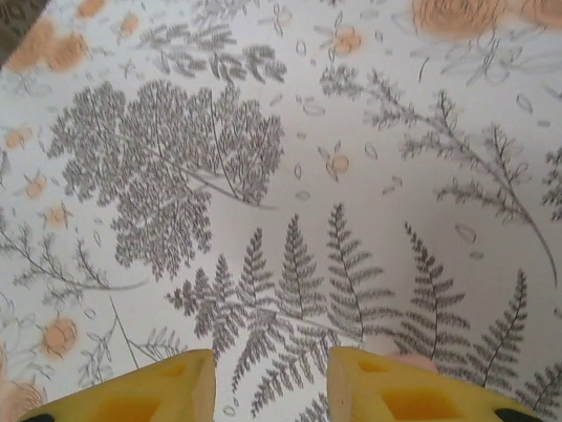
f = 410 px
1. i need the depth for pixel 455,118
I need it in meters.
About 0.176m
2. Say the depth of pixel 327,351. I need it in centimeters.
About 16.1cm
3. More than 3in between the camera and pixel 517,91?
Yes
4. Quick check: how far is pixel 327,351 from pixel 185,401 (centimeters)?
About 10.4cm
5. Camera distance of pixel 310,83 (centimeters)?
About 20.3cm
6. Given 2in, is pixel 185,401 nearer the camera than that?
No
